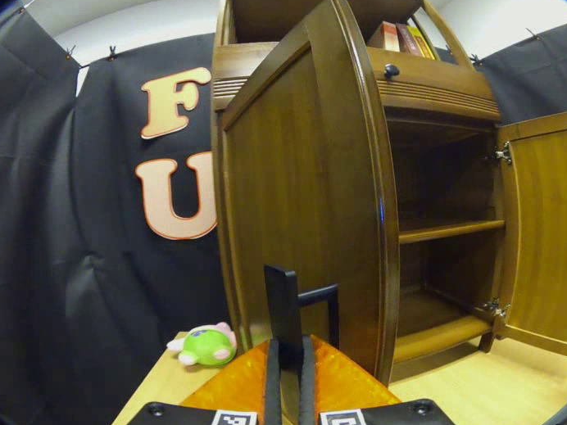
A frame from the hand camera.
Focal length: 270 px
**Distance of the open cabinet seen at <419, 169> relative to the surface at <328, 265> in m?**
0.682 m

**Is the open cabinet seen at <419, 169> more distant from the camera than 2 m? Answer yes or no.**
no

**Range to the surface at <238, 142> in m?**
0.318 m

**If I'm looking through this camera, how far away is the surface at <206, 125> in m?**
0.864 m

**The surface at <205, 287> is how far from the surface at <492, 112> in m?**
1.049 m

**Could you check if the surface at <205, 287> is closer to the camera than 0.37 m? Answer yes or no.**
no

